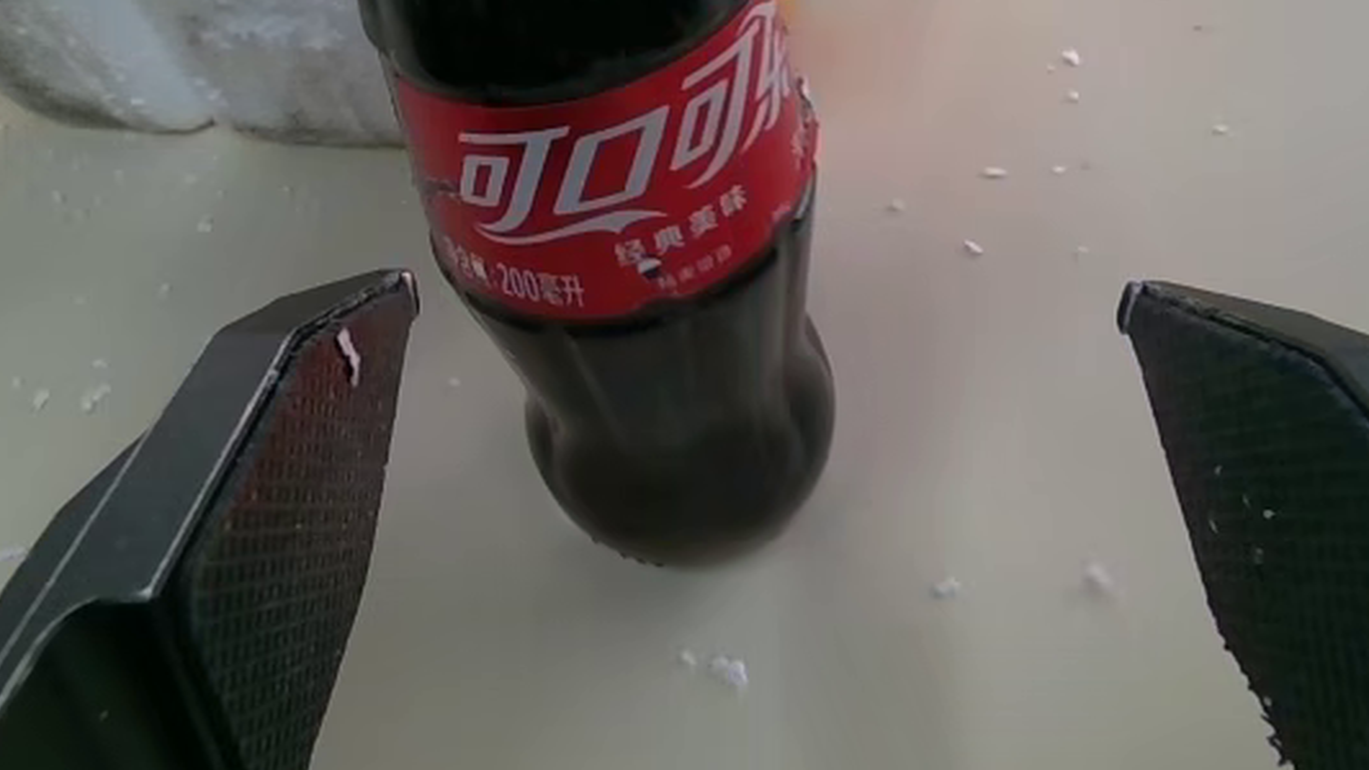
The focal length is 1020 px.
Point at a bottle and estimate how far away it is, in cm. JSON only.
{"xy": [569, 19], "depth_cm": 10.6}
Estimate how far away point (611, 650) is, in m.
0.179
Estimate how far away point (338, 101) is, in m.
0.257
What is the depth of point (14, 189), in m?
0.311
